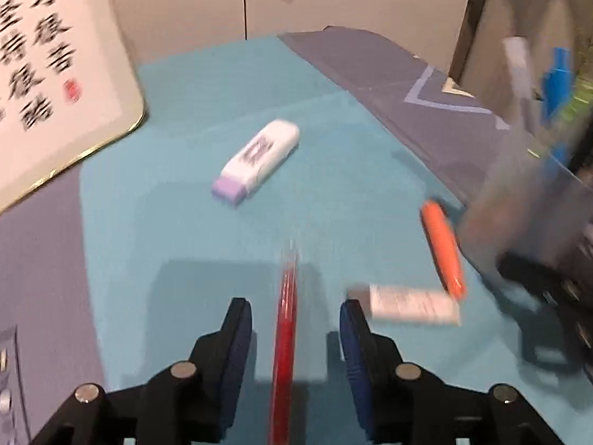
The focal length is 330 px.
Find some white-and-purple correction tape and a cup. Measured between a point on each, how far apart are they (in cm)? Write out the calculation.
White-and-purple correction tape: at (257, 160), depth: about 21.1 cm
Cup: at (532, 209), depth: about 13.0 cm
Gap in the image plane: about 14.5 cm
Depth gap = 21.1 - 13.0 = 8.1 cm
Distance = sqrt(gap in the image plane^2 + depth gap^2) = sqrt(14.5^2 + 8.1^2) = 16.6 cm
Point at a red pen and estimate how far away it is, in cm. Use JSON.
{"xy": [284, 359], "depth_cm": 14.7}
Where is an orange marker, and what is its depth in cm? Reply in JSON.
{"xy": [444, 246], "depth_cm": 18.3}
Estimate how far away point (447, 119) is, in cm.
28.5
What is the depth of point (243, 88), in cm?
29.8
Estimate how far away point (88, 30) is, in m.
0.194
